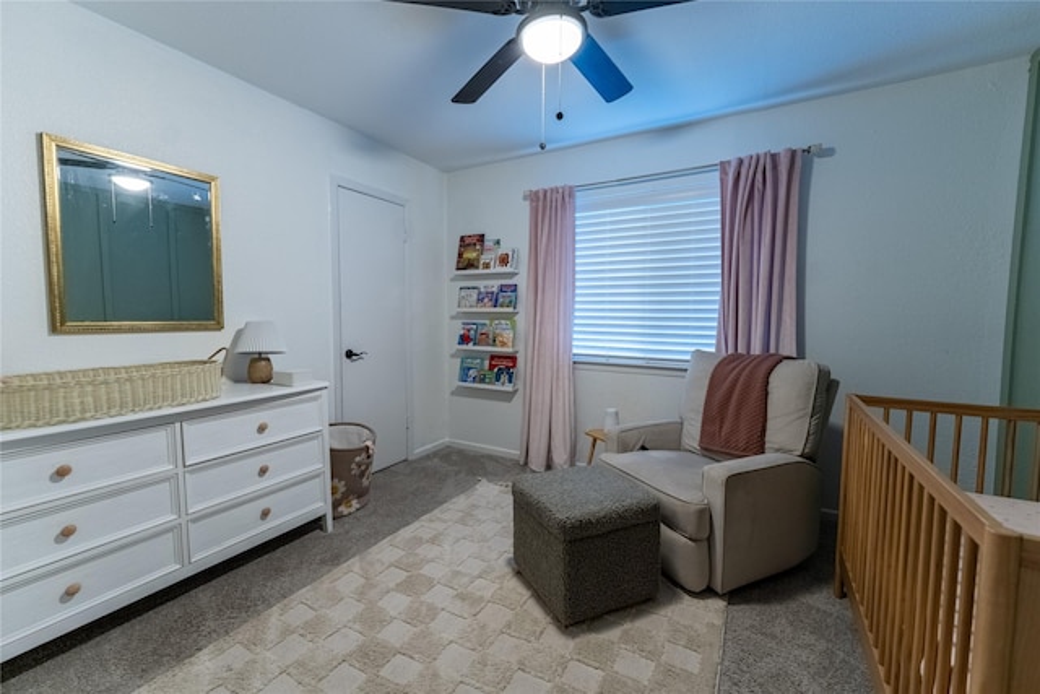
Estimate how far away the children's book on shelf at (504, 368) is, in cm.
344.5
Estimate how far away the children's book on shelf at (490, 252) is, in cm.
344.3
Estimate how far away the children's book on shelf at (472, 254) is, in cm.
350.8
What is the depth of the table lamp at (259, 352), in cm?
218.0
